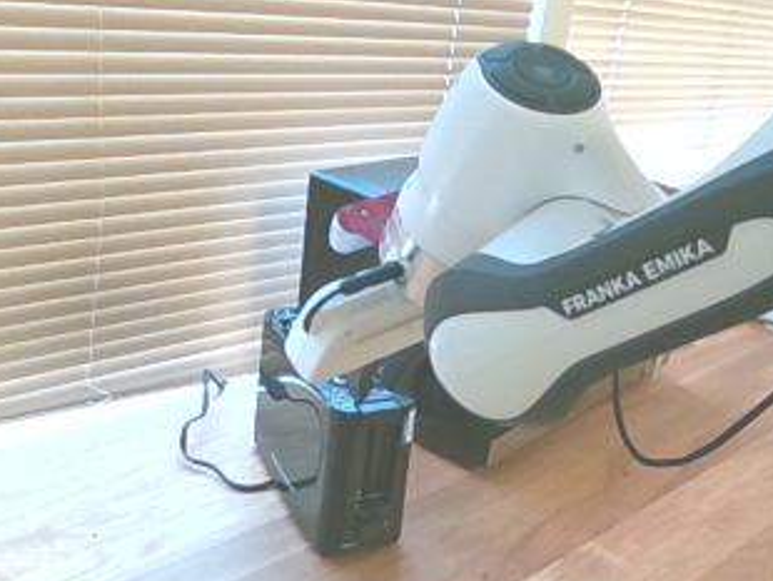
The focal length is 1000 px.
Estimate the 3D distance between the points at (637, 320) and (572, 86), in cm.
15.6
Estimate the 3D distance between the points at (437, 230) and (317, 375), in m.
0.140
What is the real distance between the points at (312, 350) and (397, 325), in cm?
6.6
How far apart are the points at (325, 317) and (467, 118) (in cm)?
16.7
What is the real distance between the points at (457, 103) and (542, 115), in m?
0.052
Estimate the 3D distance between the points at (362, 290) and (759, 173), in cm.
30.1
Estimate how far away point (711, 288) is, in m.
0.432
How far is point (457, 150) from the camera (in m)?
0.556
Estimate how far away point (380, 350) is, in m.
0.702
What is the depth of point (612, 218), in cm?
54.9
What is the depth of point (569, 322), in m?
0.477
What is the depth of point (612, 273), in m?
0.452
